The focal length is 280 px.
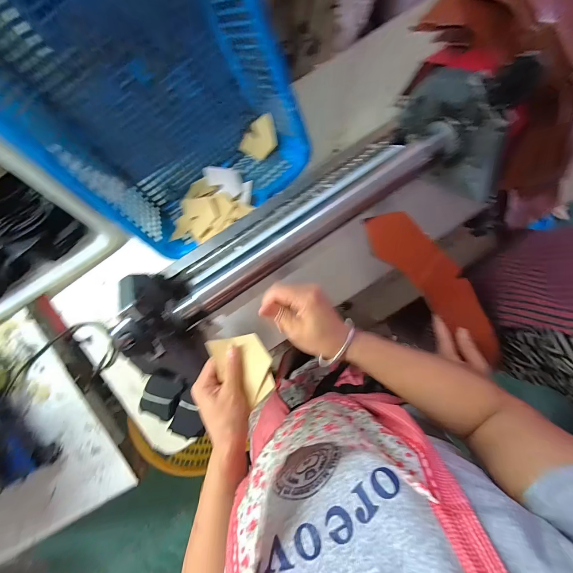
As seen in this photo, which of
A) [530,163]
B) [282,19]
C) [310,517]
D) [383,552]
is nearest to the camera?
[383,552]

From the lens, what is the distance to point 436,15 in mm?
368

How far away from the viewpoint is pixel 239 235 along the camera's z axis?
0.46 m

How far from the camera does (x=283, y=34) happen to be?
73.8 cm

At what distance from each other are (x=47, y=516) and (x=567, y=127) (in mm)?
1182

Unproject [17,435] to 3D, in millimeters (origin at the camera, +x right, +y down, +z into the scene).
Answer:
(-559, 308, 573)

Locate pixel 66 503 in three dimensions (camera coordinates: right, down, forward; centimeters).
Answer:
(-49.5, 48.9, 62.1)

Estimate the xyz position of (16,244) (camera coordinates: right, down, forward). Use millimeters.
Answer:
(-504, -79, 515)

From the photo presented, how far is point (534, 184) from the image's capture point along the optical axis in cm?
39.9

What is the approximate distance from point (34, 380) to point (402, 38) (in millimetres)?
995

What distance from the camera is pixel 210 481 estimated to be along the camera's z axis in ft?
1.07

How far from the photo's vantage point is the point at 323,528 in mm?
205

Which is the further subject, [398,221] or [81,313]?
[81,313]

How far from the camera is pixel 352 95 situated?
1.938 feet

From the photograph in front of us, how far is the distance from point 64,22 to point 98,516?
244.5 centimetres

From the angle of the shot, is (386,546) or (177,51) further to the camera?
(177,51)

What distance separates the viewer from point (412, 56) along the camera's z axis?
1.624ft

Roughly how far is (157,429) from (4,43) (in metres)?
0.70

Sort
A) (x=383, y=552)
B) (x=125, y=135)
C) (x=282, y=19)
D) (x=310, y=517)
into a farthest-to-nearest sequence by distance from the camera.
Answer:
(x=282, y=19) → (x=125, y=135) → (x=310, y=517) → (x=383, y=552)

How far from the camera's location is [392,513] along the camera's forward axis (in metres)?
0.19

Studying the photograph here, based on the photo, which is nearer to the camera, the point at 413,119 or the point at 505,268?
the point at 413,119

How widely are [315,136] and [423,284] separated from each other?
1.480ft

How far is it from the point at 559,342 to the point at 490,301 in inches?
4.43
